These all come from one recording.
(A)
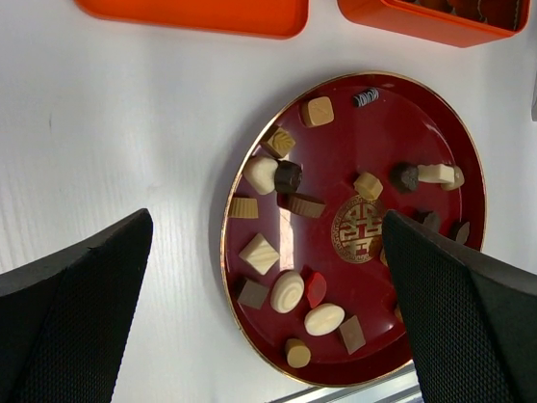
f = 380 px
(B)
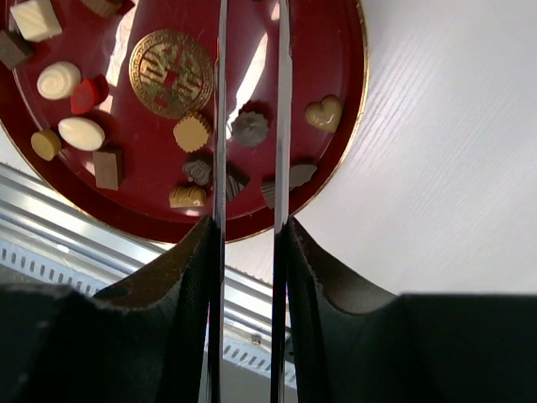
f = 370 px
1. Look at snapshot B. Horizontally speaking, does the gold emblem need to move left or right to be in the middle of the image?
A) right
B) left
A) right
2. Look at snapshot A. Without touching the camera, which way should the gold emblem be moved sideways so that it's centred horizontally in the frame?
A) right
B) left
B) left
